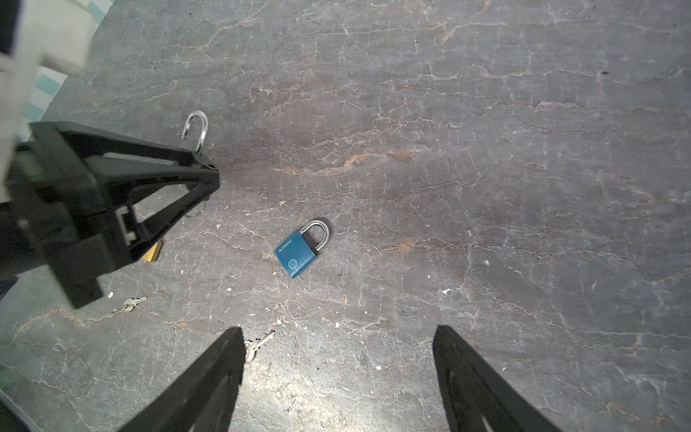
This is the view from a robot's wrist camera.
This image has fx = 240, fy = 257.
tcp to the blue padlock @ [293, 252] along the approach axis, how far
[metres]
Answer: 0.154 m
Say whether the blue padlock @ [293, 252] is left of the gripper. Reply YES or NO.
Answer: YES
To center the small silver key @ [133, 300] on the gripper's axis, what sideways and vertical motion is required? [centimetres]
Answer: 25.8 cm to the left; 15.0 cm down
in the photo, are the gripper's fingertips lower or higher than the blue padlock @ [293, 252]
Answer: lower
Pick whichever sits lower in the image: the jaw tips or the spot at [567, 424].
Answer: the spot at [567, 424]
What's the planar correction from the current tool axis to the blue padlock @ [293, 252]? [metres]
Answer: 0.047 m to the left; 0.073 m down
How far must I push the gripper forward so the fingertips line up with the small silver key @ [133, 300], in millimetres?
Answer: 164 mm
